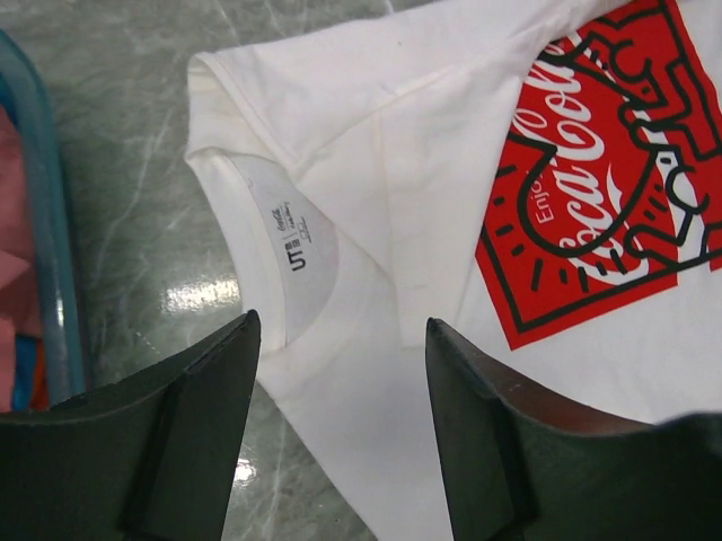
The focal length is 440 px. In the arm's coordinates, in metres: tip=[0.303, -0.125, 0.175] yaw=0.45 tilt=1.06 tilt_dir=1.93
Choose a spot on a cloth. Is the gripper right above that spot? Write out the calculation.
Cloth: pixel (387, 154)
Going straight down, the gripper lands at: (316, 337)
Offset right in the image ≈ 0.049 m
Offset up in the image ≈ 0.134 m
Image right, in the arm's axes = (cos(yaw), sin(yaw)) = (cos(0.45), sin(0.45)) = (0.900, 0.435)
Image up, in the arm's axes = (-sin(yaw), cos(yaw)) = (-0.435, 0.900)
Move = offset right × image right + offset up × image up = 0.049 × (0.900, 0.435) + 0.134 × (-0.435, 0.900) = (-0.014, 0.142) m
Goal = tip + move = (0.303, -0.125) + (-0.014, 0.142) = (0.289, 0.017) m
Length of the move = √((-0.014)² + 0.142²) = 0.143 m
Lined up (within 0.02 m)? 0.143 ≥ 0.02, so no
